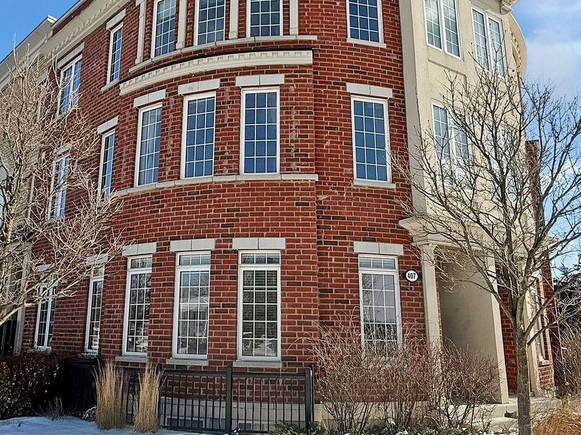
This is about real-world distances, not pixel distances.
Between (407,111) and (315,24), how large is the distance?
3.02m

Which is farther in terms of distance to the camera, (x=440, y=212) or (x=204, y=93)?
(x=204, y=93)

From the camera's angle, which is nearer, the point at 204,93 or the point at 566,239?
the point at 566,239

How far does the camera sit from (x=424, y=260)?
1137cm

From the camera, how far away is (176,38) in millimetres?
13722

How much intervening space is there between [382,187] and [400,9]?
181 inches

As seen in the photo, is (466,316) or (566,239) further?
(466,316)

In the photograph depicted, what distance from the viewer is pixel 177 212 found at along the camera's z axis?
1234cm

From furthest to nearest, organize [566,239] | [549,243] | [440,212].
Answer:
1. [440,212]
2. [549,243]
3. [566,239]

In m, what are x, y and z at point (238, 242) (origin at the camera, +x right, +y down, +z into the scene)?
(-1.09, 0.52, 11.57)

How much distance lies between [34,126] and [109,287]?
5.84 metres

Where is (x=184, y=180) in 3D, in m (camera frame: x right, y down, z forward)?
(-2.40, -0.87, 12.36)

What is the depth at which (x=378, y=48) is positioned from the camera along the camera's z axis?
12.5m

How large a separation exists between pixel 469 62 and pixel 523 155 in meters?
7.55

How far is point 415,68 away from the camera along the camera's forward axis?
474 inches

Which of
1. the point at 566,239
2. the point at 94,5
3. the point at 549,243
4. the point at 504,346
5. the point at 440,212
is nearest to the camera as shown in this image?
the point at 566,239

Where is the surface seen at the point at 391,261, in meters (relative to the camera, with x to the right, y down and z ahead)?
(2.22, 0.95, 11.54)

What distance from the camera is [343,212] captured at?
1156 centimetres

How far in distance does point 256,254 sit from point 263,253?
16 centimetres

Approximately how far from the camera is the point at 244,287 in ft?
37.6

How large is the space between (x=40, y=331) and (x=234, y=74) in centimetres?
987

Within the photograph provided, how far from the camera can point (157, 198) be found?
12729 millimetres

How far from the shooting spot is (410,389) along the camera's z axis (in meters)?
8.66
